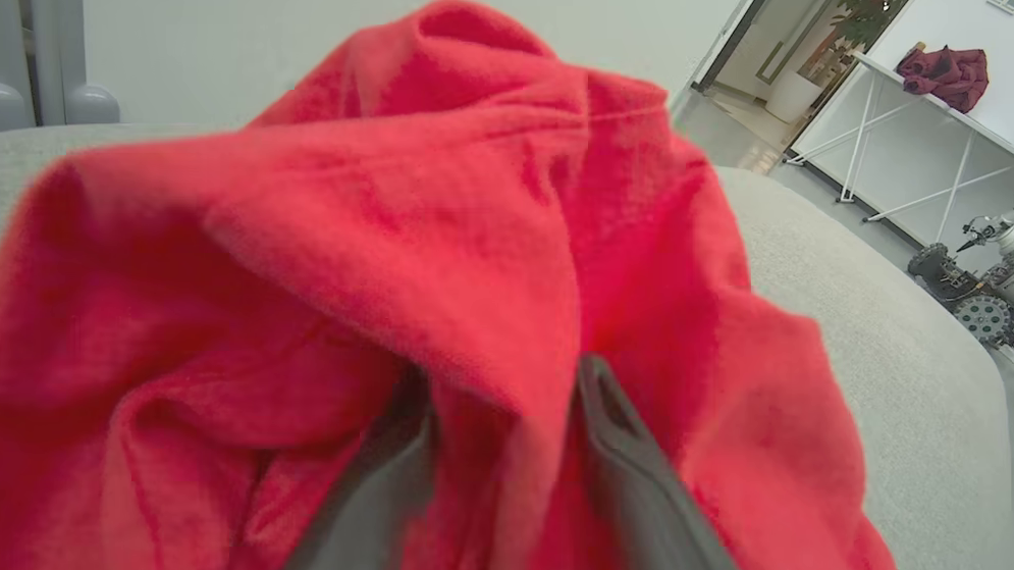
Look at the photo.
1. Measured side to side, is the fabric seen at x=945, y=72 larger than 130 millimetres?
Yes.
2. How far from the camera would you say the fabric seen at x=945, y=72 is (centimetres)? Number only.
265.5
